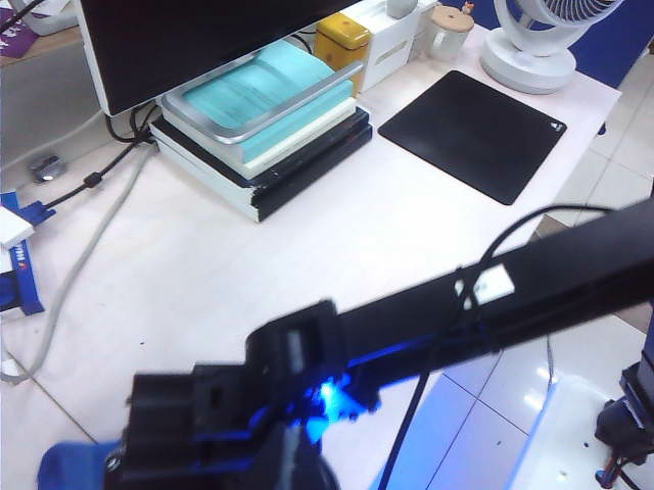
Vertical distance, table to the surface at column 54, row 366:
0 cm
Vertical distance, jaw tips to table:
42 cm
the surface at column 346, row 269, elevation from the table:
0 cm
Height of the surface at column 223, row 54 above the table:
19 cm
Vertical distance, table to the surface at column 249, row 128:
11 cm
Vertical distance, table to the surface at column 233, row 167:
6 cm
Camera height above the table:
51 cm
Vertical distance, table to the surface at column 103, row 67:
24 cm
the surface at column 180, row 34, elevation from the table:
24 cm
